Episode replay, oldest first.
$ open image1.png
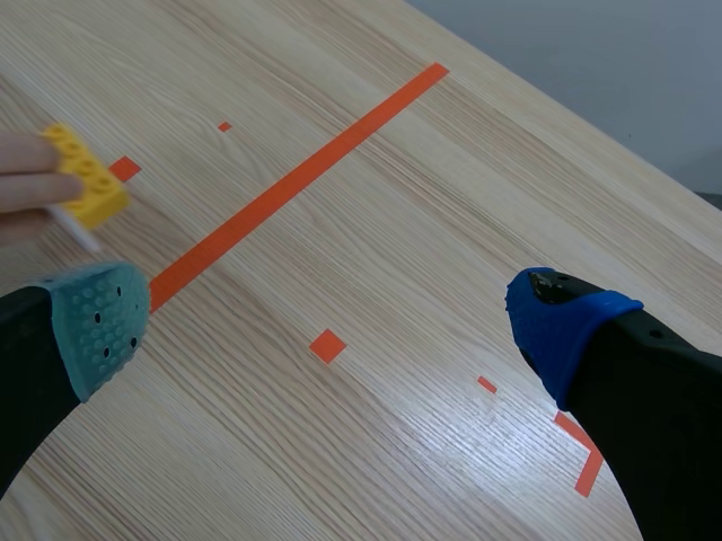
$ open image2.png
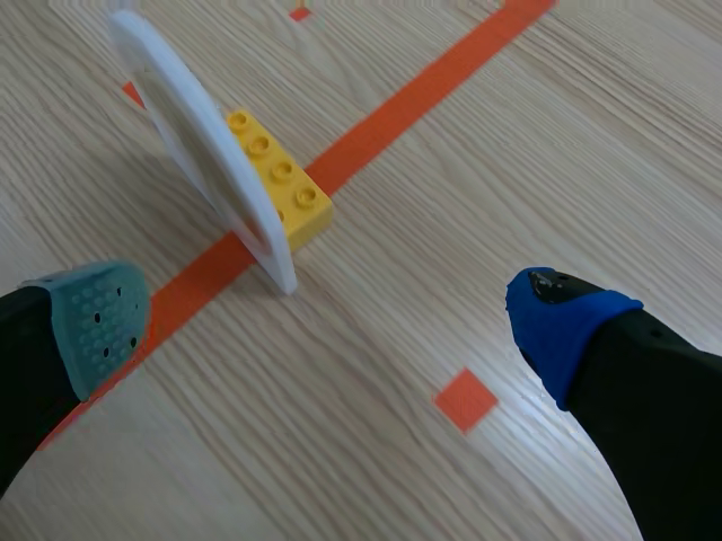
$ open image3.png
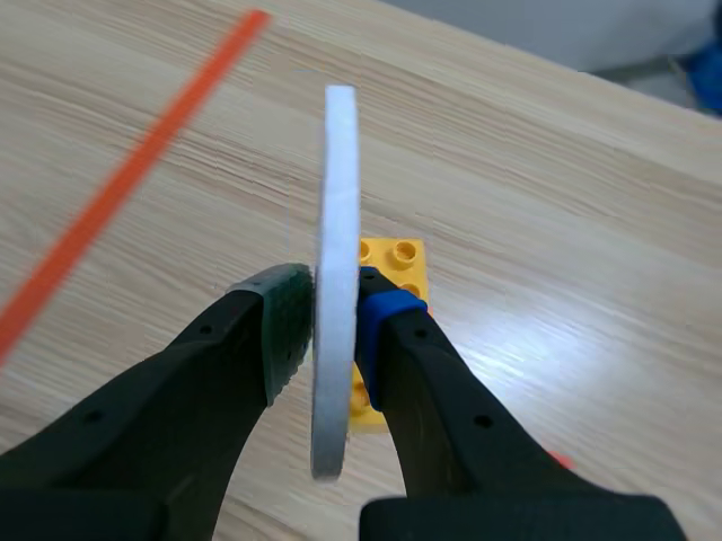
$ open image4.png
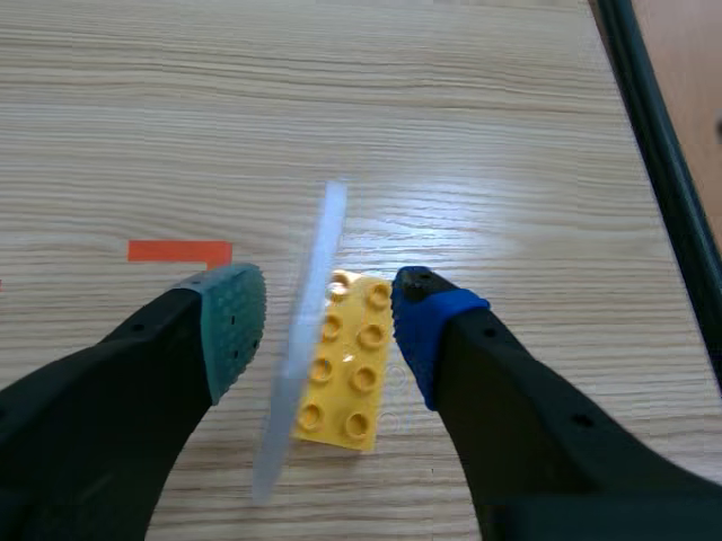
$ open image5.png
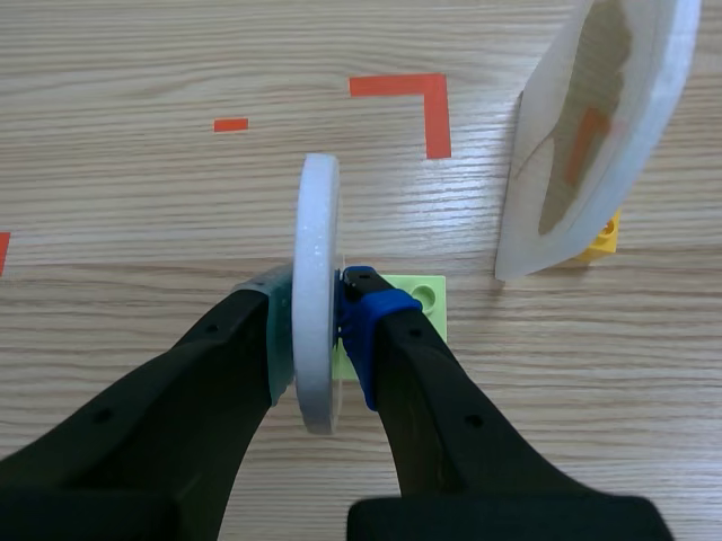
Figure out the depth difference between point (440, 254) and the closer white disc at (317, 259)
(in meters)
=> Roughly 0.103 meters
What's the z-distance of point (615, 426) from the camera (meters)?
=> Roughly 0.174 meters
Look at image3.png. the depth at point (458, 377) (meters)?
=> Roughly 0.072 meters
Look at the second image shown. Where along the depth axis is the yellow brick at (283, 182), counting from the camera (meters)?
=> Roughly 0.183 meters
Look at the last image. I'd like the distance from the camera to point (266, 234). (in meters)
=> Roughly 0.193 meters
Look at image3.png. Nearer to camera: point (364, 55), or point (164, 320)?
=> Point (164, 320)
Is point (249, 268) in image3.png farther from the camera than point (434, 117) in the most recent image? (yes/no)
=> Yes
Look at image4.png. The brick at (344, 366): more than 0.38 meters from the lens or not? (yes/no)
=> No
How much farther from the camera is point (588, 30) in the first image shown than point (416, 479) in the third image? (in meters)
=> 0.908 meters
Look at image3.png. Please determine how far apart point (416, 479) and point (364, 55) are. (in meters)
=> Roughly 0.359 meters
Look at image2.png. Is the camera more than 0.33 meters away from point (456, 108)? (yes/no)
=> No
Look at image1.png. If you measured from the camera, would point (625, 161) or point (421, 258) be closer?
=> Point (421, 258)
